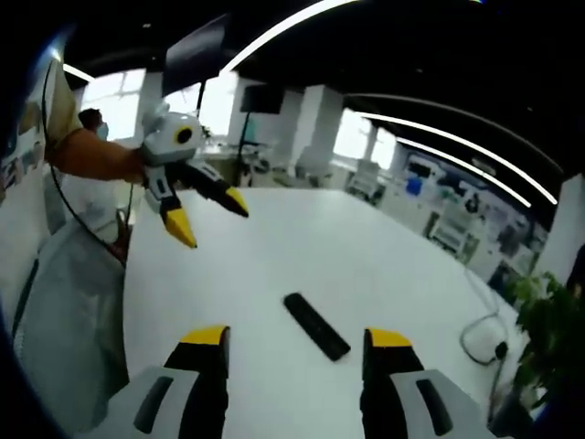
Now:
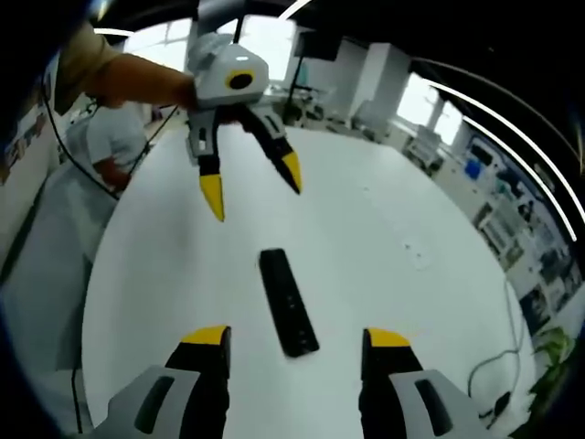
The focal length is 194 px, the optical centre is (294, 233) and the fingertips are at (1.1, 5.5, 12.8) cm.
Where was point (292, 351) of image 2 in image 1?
[332, 355]
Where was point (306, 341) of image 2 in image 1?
[335, 346]
